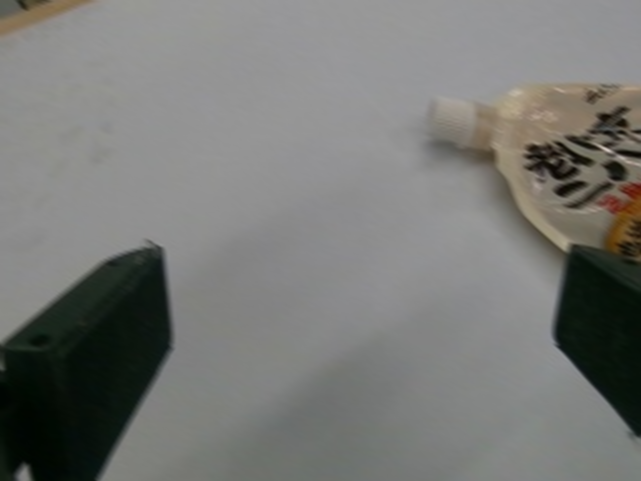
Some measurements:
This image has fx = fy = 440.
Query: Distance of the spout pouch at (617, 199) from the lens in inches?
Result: About 6.2 inches.
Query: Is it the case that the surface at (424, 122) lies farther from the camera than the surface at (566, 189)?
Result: Yep.
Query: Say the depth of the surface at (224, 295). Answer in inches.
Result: Maybe 6.7 inches.
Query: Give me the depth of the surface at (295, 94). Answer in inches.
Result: I'd estimate 9.2 inches.
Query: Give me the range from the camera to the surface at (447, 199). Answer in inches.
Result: I'd estimate 7.2 inches.
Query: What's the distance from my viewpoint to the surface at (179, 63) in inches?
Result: It's 10.5 inches away.
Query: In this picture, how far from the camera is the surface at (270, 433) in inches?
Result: The camera is 5.4 inches from the surface at (270, 433).
